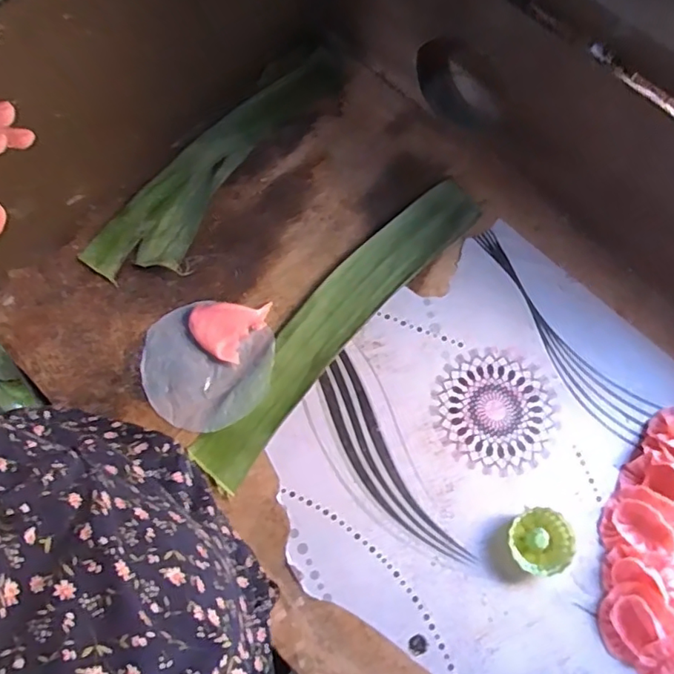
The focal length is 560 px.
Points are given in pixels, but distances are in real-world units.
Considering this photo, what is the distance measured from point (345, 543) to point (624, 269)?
412mm

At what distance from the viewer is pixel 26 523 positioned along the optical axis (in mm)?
285

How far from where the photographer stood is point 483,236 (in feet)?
2.115

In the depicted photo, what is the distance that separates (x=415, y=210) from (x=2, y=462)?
1.600 ft

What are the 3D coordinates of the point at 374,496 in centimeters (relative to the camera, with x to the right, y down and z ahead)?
(3.7, 15.9, 55.5)

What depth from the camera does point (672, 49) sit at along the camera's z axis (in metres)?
0.552

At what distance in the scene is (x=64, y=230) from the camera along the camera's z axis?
25.39 inches

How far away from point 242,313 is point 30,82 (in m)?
0.277

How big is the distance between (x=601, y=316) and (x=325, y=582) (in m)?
0.411

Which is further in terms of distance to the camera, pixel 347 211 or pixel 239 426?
pixel 347 211

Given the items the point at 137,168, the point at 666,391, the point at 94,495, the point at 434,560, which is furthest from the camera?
the point at 137,168

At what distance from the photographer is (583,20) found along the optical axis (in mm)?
560

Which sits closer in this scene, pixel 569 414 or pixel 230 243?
pixel 569 414

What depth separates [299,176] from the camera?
67.7 cm

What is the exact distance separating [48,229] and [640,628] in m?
0.715

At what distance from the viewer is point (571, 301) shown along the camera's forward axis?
0.626 metres

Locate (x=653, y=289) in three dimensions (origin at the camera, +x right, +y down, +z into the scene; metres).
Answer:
(0.336, -0.050, 0.586)

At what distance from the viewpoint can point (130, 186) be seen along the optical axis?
2.215 feet

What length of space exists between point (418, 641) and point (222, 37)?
2.163 ft

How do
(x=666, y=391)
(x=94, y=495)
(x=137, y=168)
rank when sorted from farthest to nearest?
(x=137, y=168) → (x=666, y=391) → (x=94, y=495)

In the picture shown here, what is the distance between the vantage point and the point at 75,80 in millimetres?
541

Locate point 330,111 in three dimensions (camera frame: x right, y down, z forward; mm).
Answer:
(-8, -277, 703)

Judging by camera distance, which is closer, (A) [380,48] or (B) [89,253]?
(B) [89,253]
